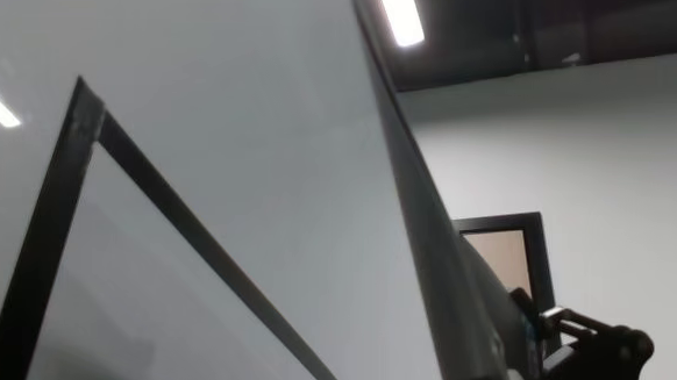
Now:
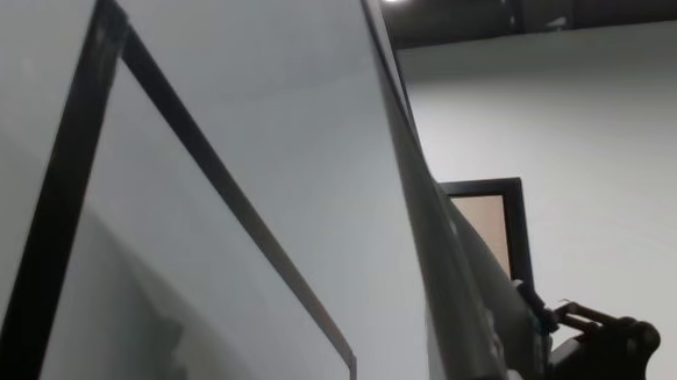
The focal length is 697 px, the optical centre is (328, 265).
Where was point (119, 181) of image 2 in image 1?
[94, 251]
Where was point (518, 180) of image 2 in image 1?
[537, 215]
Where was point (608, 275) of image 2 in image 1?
[633, 308]
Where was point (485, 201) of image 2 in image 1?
[503, 236]
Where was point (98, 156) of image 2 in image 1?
[73, 230]
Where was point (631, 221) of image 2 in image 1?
[653, 252]
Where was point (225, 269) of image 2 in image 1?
[204, 323]
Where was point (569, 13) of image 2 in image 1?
[583, 49]
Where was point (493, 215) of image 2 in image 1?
[513, 249]
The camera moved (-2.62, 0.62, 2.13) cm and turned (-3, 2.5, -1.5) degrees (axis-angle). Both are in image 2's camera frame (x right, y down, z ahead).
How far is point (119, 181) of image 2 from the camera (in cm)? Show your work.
In image 1: (94, 251)
Lens distortion: small
Without the rotation = (94, 251) rotated by (3, -2.5, 1.5) degrees = (60, 207)
Parallax in x = 60 - 119 = -59 px
Pixels from centre = 60 - 328 = -268 px
Depth = (focal length * move right - pixels from centre * move ahead) / parallax = (697 * (-2.62) - (-268) * 2.13) / (-59) = (-1826.14 - (-570.84)) / (-59) = -1255.3 / (-59) = 21.3 cm
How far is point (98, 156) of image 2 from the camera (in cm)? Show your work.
In image 1: (73, 230)
Lens distortion: small
Without the rotation = (73, 230) rotated by (3, -2.5, 1.5) degrees = (38, 185)
Parallax in x = 38 - 98 = -60 px
Pixels from centre = 38 - 328 = -290 px
Depth = (focal length * move right - pixels from centre * move ahead) / parallax = (697 * (-2.62) - (-290) * 2.13) / (-60) = (-1826.14 - (-617.7)) / (-60) = -1208.44 / (-60) = 20.1 cm
